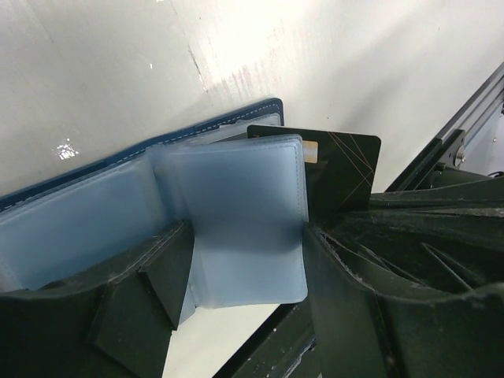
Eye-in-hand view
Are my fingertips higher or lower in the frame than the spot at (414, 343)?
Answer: Higher
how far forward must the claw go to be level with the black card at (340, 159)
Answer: About 9 millimetres
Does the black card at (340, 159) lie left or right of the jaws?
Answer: Right
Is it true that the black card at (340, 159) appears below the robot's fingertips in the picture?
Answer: No
